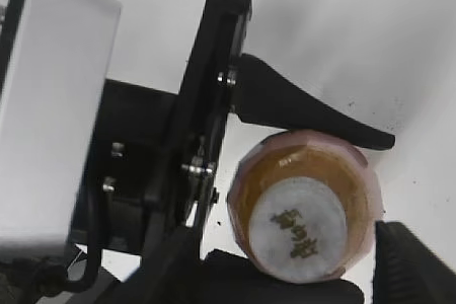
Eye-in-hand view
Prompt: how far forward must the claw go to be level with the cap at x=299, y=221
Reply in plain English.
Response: For the fingertips to be even with the cap at x=299, y=221, the arm must advance 0.02 meters.

